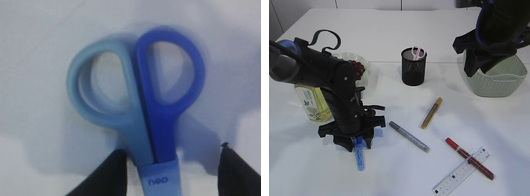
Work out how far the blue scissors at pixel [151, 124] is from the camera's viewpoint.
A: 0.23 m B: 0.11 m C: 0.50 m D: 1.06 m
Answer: B
